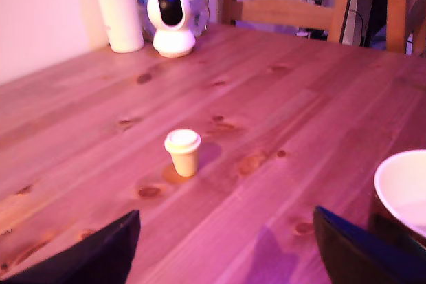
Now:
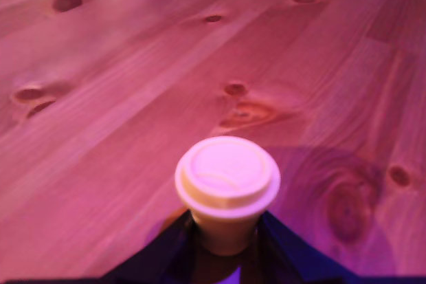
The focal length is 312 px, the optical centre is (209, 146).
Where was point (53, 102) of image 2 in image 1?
[133, 125]
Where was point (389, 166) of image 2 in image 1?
[278, 150]
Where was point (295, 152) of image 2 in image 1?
[236, 144]
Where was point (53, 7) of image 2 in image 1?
[136, 81]
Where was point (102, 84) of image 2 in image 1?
[155, 117]
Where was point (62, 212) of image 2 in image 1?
[134, 162]
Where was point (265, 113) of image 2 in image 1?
[229, 128]
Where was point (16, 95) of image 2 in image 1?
[118, 122]
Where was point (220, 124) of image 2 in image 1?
[205, 132]
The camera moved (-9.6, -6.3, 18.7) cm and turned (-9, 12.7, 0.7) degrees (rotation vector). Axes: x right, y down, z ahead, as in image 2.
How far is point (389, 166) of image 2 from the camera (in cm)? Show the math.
Same point in image 1: (278, 150)
Lens distortion: small
Corrected for the turn = (278, 150) rotated by (9, -12.7, -0.7) degrees = (208, 101)
Parallax in x = 208 − 389 = -181 px
Pixels from centre = 208 − 209 = -1 px
Depth = (focal length × move right − pixels from centre × move ahead) ÷ parallax = (312 × (-9.6) − (-1) × 18.7) ÷ (-181) = (-2995.2 − (-18.7)) ÷ (-181) = -2976.5 ÷ (-181) = 16.4 cm
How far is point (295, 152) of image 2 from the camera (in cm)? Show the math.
Same point in image 1: (236, 144)
Lens distortion: small
Corrected for the turn = (236, 144) rotated by (9, -12.7, -0.7) degrees = (166, 94)
Parallax in x = 166 − 295 = -129 px
Pixels from centre = 166 − 209 = -43 px
Depth = (focal length × move right − pixels from centre × move ahead) ÷ parallax = (312 × (-9.6) − (-43) × 18.7) ÷ (-129) = (-2995.2 − (-804.1)) ÷ (-129) = -2191.1 ÷ (-129) = 17.0 cm
